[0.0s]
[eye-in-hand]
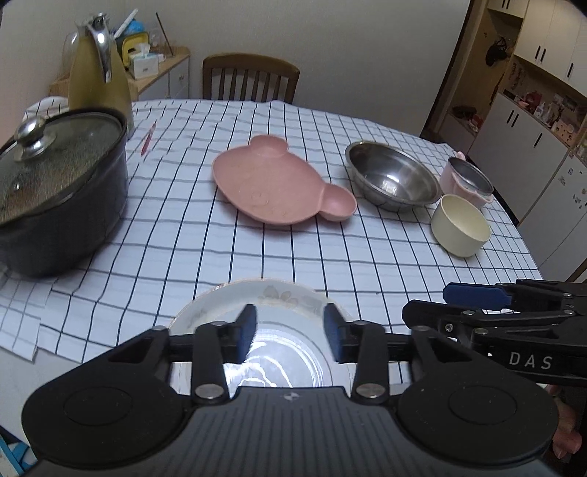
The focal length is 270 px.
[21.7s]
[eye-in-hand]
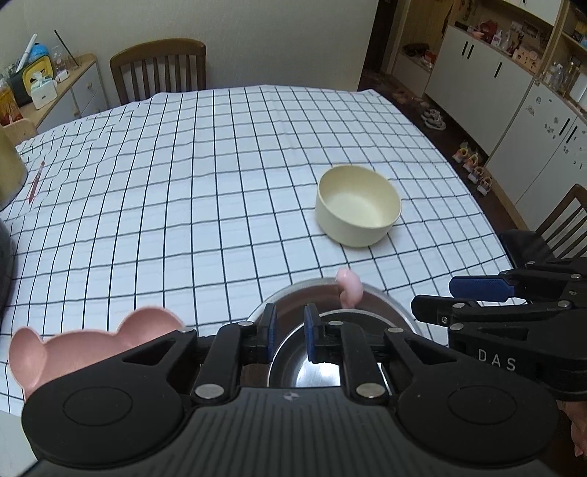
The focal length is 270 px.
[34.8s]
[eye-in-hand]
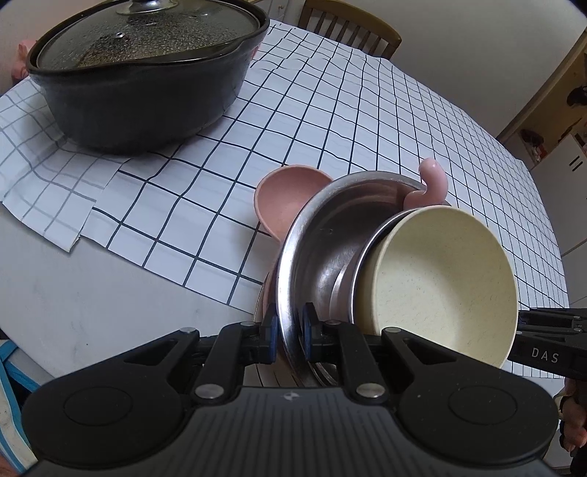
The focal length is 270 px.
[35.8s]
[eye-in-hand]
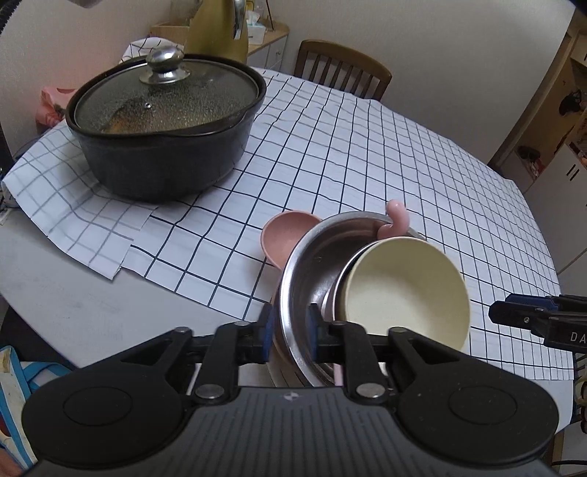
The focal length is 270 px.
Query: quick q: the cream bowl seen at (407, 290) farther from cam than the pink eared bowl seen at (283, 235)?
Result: No
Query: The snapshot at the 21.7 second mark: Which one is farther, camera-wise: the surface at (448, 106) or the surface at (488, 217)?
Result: The surface at (448, 106)
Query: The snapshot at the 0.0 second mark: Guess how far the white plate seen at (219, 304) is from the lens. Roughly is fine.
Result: 26cm
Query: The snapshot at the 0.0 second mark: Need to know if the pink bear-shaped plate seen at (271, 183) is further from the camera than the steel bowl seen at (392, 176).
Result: No
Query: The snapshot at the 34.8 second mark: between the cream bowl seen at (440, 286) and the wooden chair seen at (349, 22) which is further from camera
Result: The wooden chair
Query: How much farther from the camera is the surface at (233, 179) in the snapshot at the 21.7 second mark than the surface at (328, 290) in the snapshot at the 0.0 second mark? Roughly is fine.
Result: 8cm
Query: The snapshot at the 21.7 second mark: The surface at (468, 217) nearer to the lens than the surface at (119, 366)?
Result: No
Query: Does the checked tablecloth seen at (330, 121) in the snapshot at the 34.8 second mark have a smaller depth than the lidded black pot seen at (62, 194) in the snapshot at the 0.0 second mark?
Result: No
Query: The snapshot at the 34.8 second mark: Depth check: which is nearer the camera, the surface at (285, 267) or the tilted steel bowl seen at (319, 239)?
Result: The surface at (285, 267)
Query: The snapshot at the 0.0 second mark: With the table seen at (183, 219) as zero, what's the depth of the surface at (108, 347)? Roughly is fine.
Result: -14cm
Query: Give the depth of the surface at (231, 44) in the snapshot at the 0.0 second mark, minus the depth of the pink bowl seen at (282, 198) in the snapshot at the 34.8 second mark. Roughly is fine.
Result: 77cm
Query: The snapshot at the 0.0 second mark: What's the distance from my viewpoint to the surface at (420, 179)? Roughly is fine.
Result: 49cm
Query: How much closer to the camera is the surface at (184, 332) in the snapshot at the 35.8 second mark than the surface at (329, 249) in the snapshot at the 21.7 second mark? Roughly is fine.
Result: 26cm
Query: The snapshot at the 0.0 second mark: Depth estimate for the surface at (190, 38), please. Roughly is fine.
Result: 93cm
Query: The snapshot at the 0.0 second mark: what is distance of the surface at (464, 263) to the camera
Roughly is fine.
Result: 40cm
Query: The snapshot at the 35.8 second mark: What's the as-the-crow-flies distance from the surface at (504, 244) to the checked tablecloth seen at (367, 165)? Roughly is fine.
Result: 36cm
